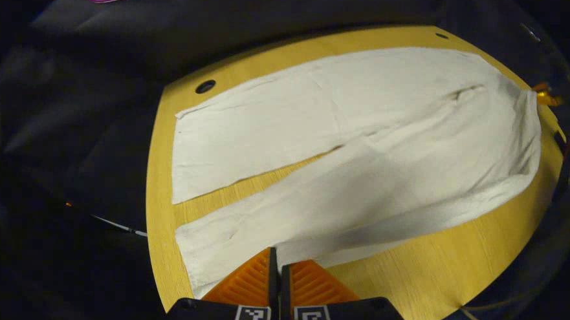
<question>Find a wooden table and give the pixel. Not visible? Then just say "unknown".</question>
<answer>(423, 265)</answer>
